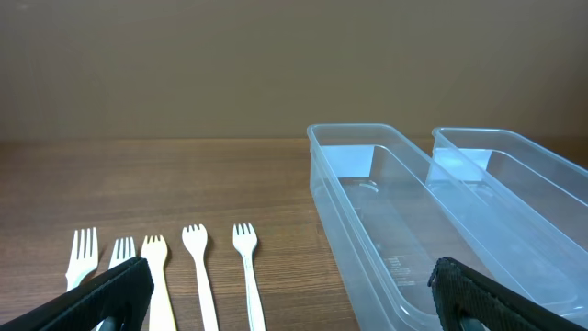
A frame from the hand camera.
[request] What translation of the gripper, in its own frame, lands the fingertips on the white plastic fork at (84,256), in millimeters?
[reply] left: 232mm / down: 161mm / forward: 178mm
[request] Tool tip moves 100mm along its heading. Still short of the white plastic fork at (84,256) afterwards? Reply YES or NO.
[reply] YES
